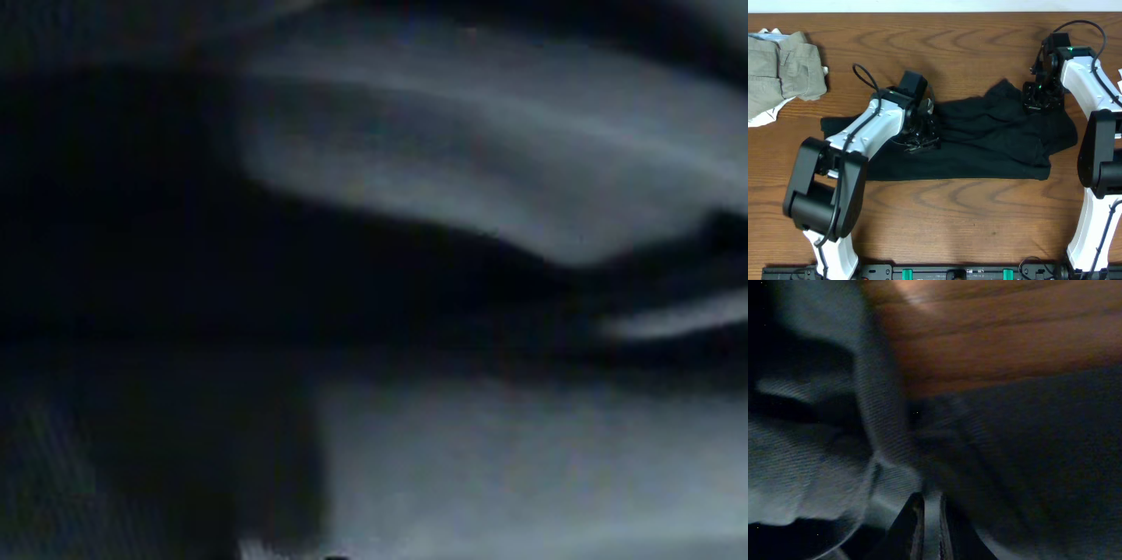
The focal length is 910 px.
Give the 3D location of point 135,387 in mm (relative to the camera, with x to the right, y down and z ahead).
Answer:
(-27, 12, 101)

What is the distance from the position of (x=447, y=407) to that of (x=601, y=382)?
0.028 meters

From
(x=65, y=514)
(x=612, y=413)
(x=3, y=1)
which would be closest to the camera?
(x=3, y=1)

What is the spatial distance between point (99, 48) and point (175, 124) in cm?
1.2

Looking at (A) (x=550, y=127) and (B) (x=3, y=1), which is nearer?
(B) (x=3, y=1)

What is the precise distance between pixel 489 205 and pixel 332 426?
35 millimetres

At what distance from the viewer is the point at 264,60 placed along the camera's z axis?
0.095 metres

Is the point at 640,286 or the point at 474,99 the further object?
the point at 640,286

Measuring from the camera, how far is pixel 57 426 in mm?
96

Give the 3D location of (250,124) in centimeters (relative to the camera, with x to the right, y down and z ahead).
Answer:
(-1.4, -1.7, 9.8)

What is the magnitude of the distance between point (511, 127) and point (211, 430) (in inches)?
2.08

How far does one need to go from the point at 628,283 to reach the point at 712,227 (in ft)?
0.055

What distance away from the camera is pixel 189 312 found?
0.105 metres

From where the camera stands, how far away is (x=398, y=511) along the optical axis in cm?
12.4

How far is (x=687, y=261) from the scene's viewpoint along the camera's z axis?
14.8cm

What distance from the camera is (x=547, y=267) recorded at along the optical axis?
13.3cm

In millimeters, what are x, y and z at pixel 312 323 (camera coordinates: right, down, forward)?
(-8, 5, 114)

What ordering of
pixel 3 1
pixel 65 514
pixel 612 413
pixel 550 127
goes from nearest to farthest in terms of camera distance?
pixel 3 1 → pixel 65 514 → pixel 550 127 → pixel 612 413

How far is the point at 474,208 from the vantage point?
0.121 meters

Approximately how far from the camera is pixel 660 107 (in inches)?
4.95

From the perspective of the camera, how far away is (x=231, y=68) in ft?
0.307

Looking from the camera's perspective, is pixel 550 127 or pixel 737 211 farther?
pixel 737 211
